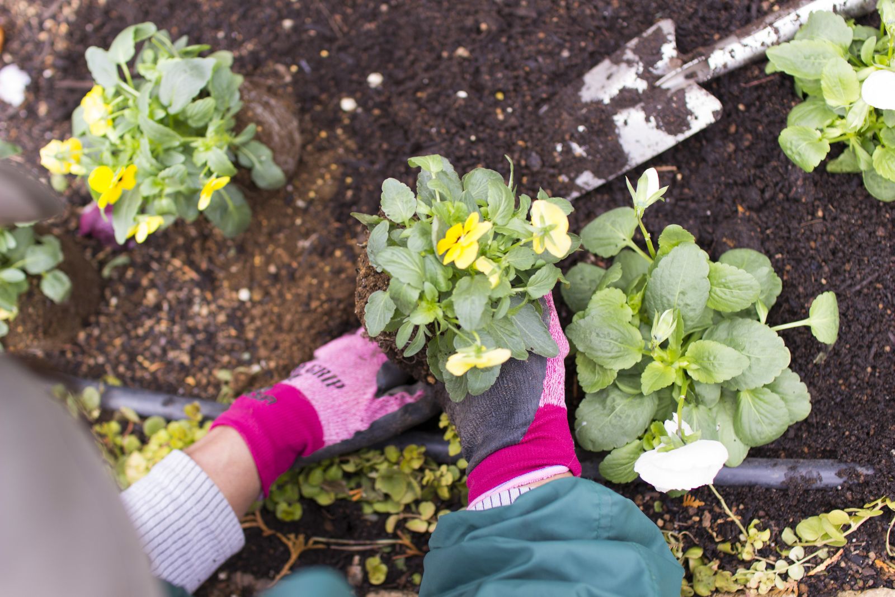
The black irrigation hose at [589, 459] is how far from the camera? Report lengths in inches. 26
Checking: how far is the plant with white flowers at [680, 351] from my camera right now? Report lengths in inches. 23
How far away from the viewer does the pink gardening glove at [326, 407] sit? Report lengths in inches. 27
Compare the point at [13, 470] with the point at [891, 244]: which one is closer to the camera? point at [13, 470]
